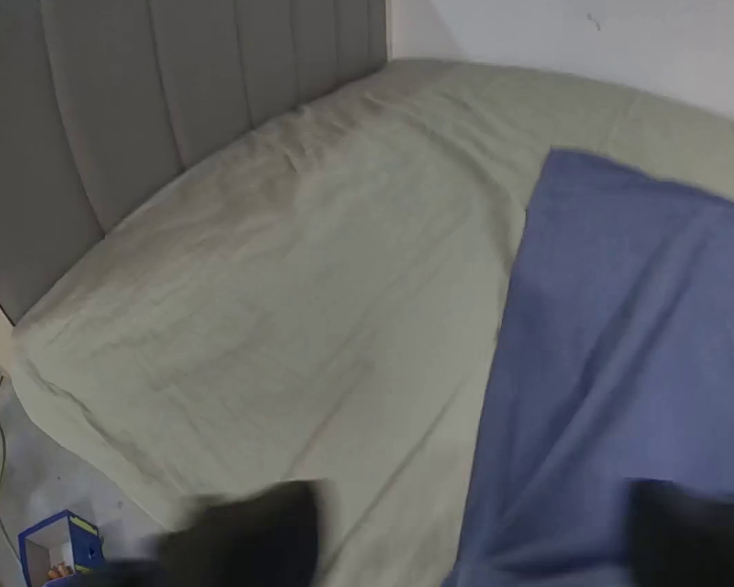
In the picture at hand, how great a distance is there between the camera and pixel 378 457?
0.665 ft

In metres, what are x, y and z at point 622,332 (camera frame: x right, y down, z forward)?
(0.180, 0.028, 0.235)

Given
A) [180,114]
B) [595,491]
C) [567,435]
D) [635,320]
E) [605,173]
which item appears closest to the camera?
[595,491]

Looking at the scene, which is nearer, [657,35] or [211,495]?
[211,495]

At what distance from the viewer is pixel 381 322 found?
0.277 m

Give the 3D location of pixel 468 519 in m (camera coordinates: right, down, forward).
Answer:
(0.045, 0.113, 0.169)

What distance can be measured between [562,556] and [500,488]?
0.160ft

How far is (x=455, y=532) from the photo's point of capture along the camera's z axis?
6.51 inches

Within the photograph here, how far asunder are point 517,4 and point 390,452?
1155 millimetres

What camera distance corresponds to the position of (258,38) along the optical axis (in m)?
0.586

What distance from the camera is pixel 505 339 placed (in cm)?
24.8

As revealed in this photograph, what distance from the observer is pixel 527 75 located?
2.727 ft

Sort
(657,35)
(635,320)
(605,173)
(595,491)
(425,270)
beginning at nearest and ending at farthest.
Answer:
(595,491), (635,320), (425,270), (605,173), (657,35)

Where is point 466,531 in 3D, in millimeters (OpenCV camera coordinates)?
(43, 117, 164)

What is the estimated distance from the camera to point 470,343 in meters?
0.251

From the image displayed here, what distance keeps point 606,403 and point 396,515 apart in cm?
13.9

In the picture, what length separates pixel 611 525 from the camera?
142mm

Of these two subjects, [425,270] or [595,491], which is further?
[425,270]

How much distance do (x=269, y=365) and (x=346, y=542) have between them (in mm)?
127

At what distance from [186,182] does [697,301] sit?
0.617 meters

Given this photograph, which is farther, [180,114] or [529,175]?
[180,114]

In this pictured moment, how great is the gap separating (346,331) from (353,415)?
2.64 inches

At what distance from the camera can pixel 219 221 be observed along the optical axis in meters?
0.413
